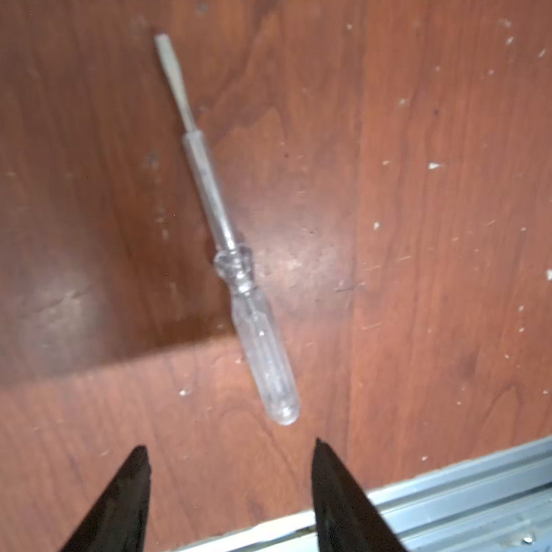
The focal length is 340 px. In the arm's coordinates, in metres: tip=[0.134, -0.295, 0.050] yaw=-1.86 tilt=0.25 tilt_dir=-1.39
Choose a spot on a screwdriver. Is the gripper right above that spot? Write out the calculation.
Screwdriver: pixel (259, 334)
Spot straight below the gripper: (207, 365)
Gap right in the picture ≈ 0.019 m
Gap up in the picture ≈ 0.015 m
Picture right, in the arm's axes = (cos(yaw), sin(yaw)) = (cos(-1.86), sin(-1.86)) = (-0.285, -0.958)
Picture up, in the arm's axes = (-sin(yaw), cos(yaw)) = (0.958, -0.285)
Move = gap right · picture right + gap up · picture up = 0.019 · (-0.285, -0.958) + 0.015 · (0.958, -0.285) = (0.009, -0.022) m
Goal = tip + move = (0.134, -0.295) + (0.009, -0.022) = (0.143, -0.317) m
Distance to move = √(0.009² + (-0.022)²) = 0.024 m
Lined up (within 0.02 m)? 0.024 ≥ 0.02, so no
